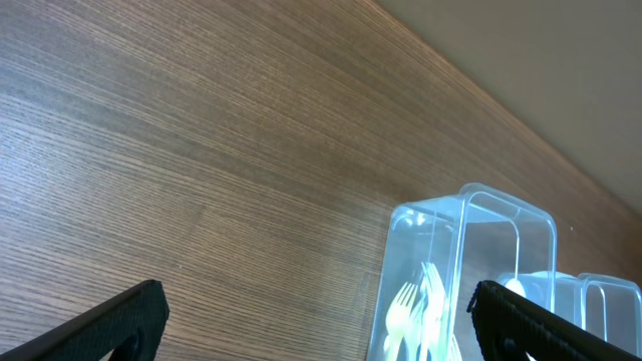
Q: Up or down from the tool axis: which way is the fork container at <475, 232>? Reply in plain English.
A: To aim directly at the fork container at <475, 232>, the end effector must shift, in its own frame, down.
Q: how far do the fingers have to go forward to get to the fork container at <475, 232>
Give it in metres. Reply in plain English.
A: The forward distance from the fingertips along the gripper's pointing direction to the fork container at <475, 232> is 0.259 m.
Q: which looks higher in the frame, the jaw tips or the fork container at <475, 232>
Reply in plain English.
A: The fork container at <475, 232> is higher in the frame.
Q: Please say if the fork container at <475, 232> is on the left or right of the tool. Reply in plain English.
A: Compared with the jaws, the fork container at <475, 232> is off to the right.
